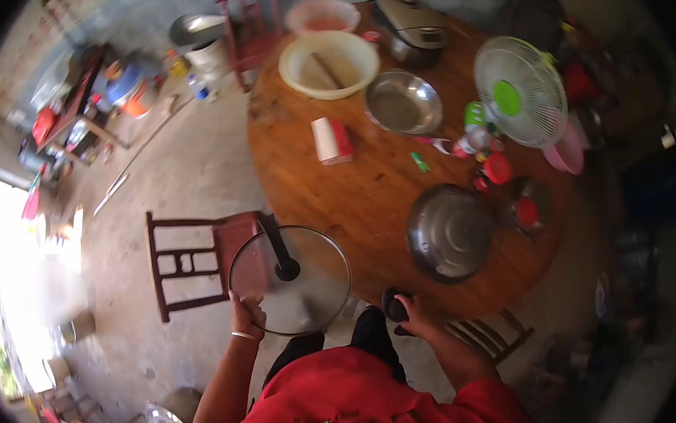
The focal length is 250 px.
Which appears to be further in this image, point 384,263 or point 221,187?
point 221,187

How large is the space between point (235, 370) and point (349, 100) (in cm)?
81.9

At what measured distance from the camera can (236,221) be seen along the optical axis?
41.40 inches

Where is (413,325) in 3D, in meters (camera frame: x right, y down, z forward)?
(0.197, 0.293, 0.569)

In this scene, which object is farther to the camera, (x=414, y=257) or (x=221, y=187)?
(x=221, y=187)

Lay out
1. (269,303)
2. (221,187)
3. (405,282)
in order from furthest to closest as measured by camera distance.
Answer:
1. (221,187)
2. (269,303)
3. (405,282)

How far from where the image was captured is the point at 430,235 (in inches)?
26.58

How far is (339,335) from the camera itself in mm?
1230

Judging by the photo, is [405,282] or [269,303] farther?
[269,303]

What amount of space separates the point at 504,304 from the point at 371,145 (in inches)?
31.38

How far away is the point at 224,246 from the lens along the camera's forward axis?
40.46 inches

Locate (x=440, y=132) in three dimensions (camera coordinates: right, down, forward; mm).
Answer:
(364, -283, 790)

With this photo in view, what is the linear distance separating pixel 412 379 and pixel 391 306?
0.884 m

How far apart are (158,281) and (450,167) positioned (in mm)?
1060

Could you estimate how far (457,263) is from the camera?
0.684 m

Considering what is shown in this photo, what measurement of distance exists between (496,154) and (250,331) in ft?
2.769

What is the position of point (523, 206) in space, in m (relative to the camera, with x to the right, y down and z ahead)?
(0.613, -0.021, 0.645)

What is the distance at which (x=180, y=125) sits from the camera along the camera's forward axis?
4.697 ft

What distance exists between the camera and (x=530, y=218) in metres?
0.650

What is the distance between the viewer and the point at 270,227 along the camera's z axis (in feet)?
1.837

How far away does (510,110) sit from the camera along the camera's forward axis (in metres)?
0.527

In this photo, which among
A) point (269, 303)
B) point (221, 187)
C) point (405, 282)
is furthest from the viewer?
point (221, 187)

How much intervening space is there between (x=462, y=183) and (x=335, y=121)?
0.466 meters
